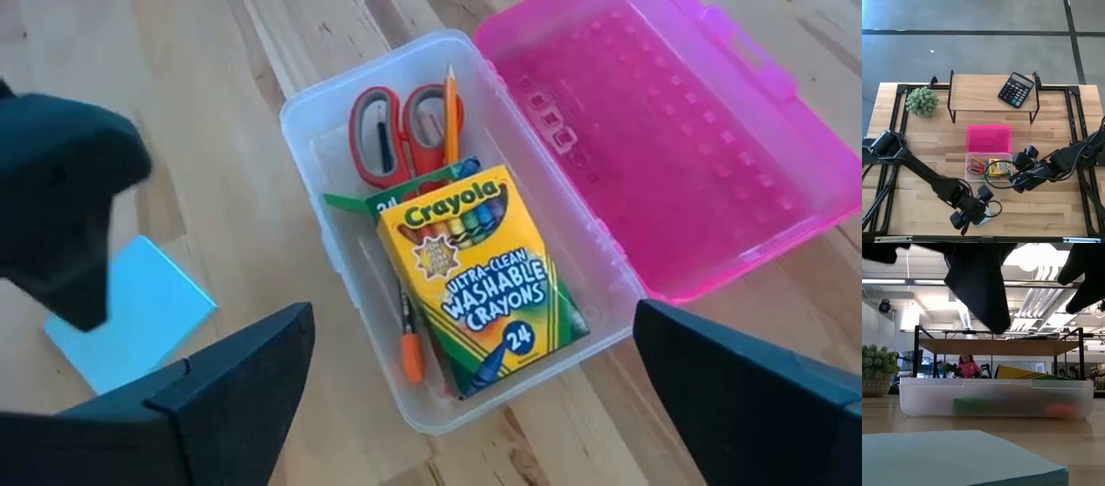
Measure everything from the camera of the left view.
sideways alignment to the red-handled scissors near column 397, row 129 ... left: 0.04 meters
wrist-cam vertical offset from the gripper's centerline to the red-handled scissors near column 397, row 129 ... up: 0.03 meters
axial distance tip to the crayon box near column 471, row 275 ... 0.09 meters
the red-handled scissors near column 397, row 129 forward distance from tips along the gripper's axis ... 0.19 meters
